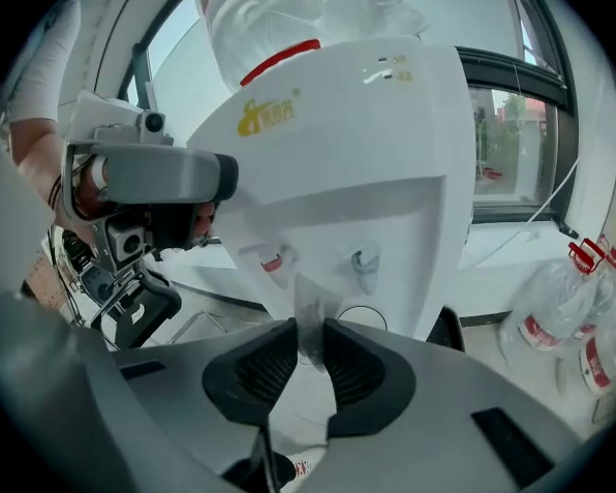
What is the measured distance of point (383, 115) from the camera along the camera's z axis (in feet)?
0.26

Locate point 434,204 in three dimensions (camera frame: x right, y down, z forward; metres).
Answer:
(0.106, -0.035, 0.107)

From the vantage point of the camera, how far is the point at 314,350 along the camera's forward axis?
0.10m

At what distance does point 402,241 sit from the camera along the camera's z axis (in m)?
0.14

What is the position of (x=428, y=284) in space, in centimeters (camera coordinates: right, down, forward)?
(14.3, 4.6, 15.7)

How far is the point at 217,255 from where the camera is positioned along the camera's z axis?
1051 mm

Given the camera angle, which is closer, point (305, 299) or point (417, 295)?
point (305, 299)

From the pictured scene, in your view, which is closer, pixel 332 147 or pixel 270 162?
pixel 332 147

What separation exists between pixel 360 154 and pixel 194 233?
0.454ft

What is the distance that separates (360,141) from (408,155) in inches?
1.43

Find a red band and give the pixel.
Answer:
(278, 56)

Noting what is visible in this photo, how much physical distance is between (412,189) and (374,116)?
2.48 inches

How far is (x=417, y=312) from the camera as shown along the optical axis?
18.6 centimetres

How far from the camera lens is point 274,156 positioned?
122mm

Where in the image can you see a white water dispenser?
(370, 153)

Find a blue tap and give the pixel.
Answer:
(364, 262)

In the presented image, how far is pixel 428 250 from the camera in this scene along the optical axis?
13.5 centimetres

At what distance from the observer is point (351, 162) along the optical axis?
0.11 metres

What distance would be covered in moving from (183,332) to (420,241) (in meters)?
1.43

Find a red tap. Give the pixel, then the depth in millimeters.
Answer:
[273, 262], 164 millimeters

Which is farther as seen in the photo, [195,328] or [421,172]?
[195,328]
